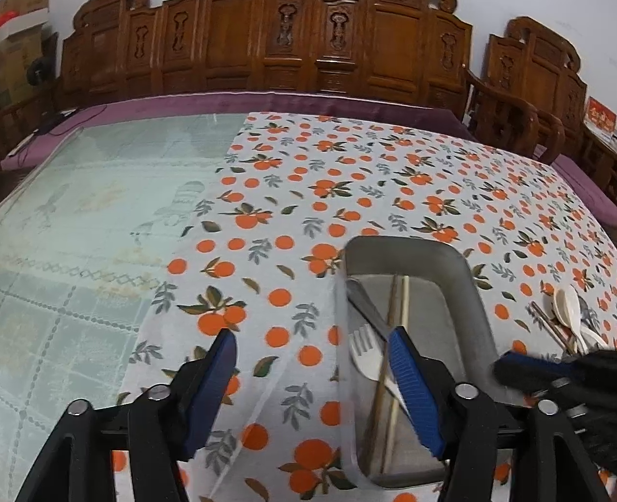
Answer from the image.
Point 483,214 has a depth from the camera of 408 millimetres.
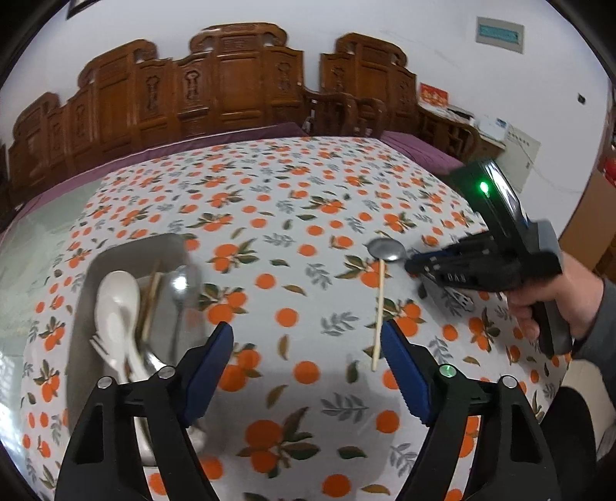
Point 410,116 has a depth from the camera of 1273 millimetres.
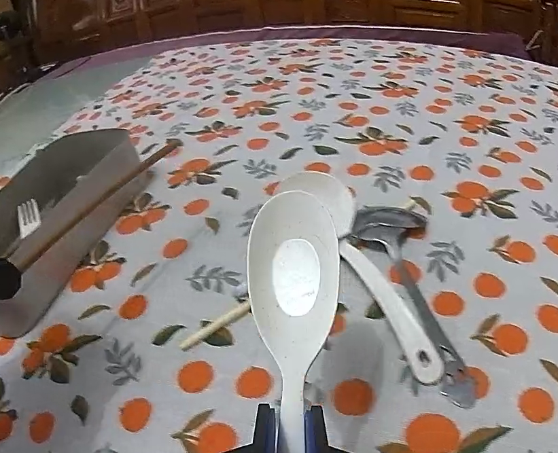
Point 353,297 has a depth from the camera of 246 millimetres.
